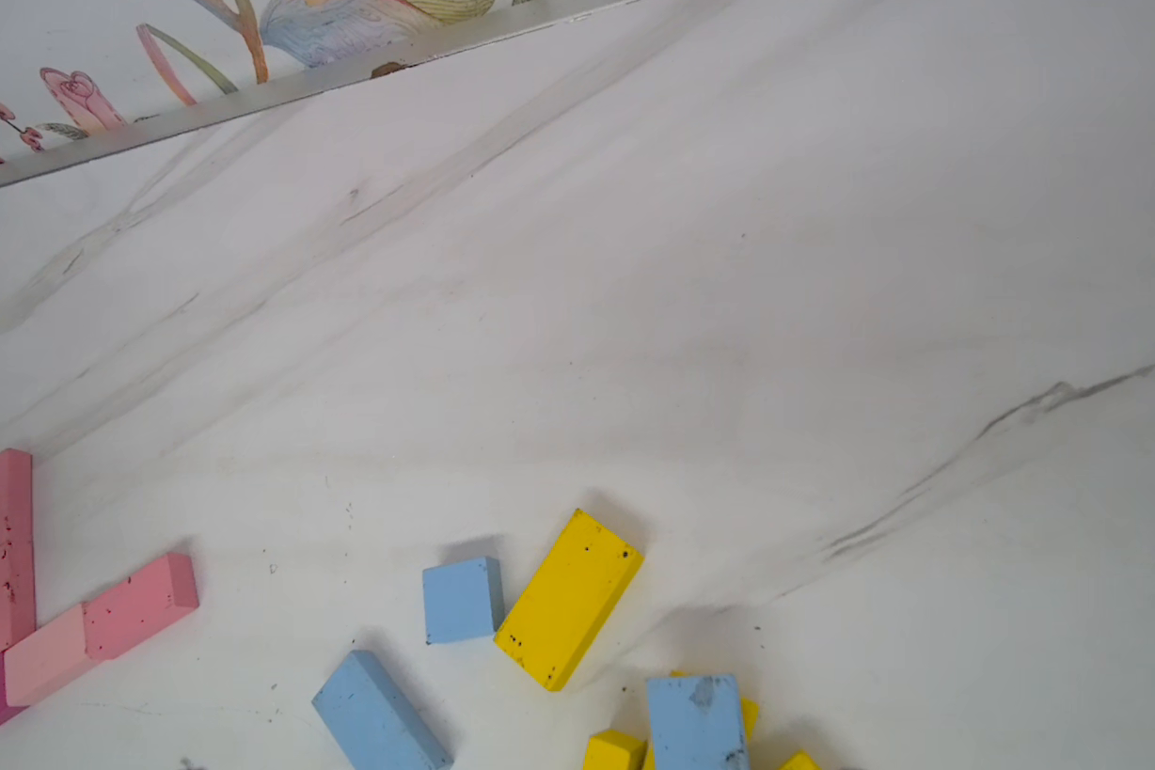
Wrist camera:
Operator: Is the width of the yellow block near [556, 619] smaller than 70 millimetres?
(a) Yes
(b) No
Robot: (a) Yes
Operator: Would a 49 millimetres gap between the fingers be too small for the blue square block near [462, 588]?
(a) Yes
(b) No
Robot: (b) No
